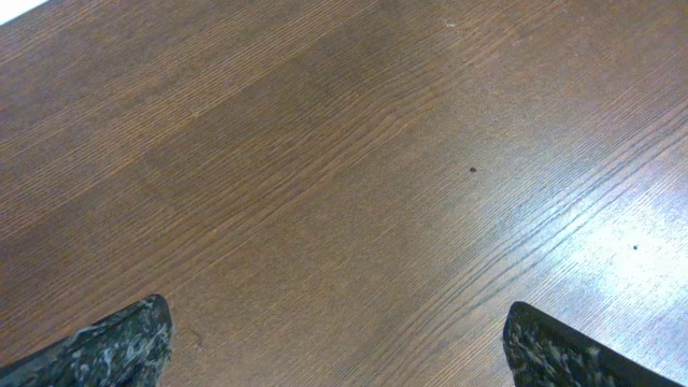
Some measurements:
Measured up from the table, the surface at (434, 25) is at 0.0 in.
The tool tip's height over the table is 7.4 in.
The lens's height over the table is 11.3 in.
